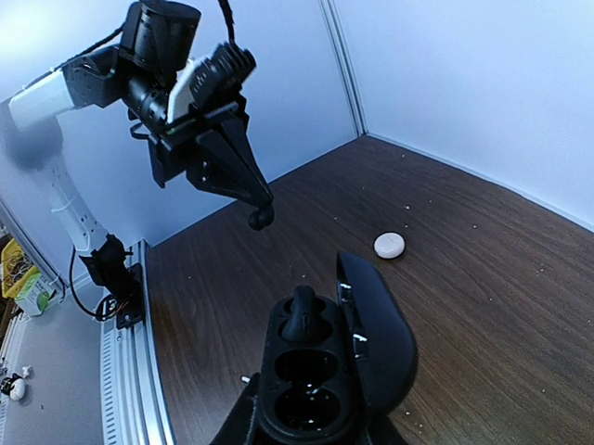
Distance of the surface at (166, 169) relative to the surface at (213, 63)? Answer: That's roughly 0.107 m.
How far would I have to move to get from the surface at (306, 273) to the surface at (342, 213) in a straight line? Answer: I get 0.165 m.
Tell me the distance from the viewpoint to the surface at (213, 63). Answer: Around 0.184 m.
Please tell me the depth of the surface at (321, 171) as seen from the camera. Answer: Looks like 0.796 m.
